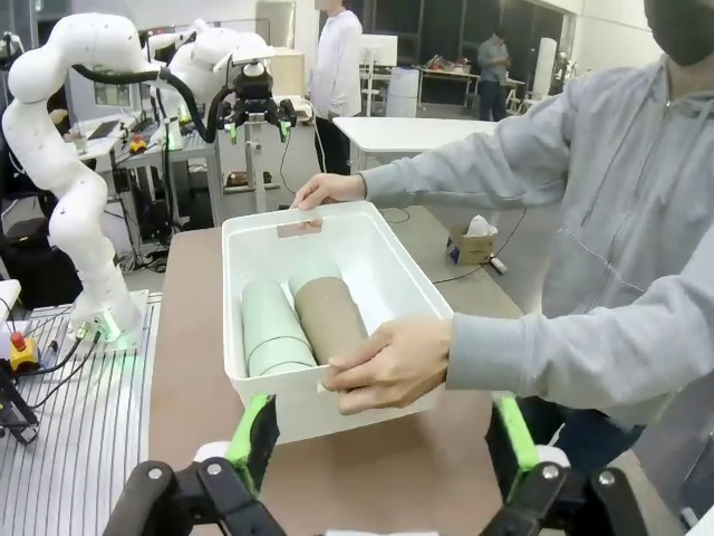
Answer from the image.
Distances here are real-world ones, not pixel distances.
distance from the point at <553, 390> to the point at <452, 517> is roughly two hundred forty-seven millimetres
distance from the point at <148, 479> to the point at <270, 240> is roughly six hundred twenty-nine millimetres
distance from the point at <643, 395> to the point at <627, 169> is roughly two hundred ninety-eight millimetres
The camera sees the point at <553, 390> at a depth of three hundred fifty-four millimetres.
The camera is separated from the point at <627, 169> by four hundred thirty-nine millimetres.
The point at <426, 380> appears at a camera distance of three hundred seventy-two millimetres.
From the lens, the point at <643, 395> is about three hundred eighteen millimetres away.
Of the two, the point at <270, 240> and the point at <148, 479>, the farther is the point at <270, 240>.
